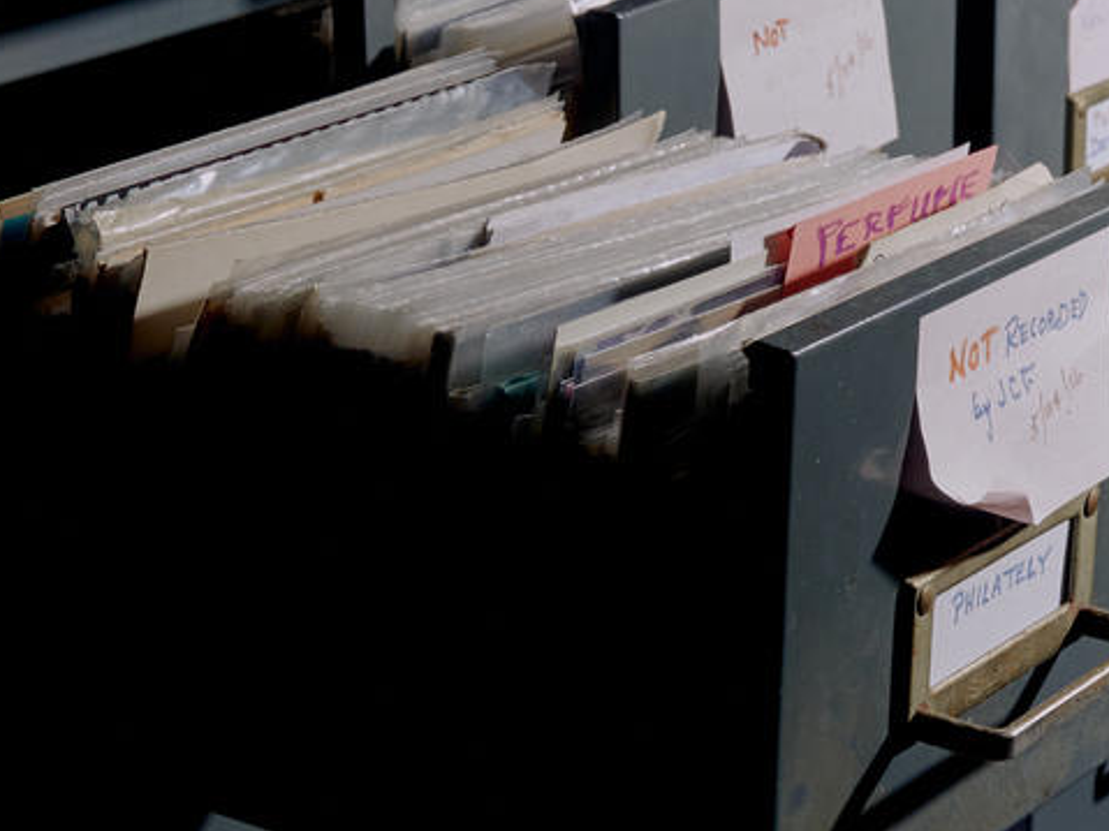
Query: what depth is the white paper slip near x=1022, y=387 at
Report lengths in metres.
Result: Roughly 1.30m.
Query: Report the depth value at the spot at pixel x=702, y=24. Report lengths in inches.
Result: About 60in from the camera.
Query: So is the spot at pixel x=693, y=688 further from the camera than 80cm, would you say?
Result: yes
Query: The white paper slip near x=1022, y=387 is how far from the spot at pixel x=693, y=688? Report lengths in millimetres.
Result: It's about 126mm.
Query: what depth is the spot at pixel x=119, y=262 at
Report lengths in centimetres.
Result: It's roughly 134cm from the lens.
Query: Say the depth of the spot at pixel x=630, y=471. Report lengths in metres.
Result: It's roughly 1.27m from the lens.
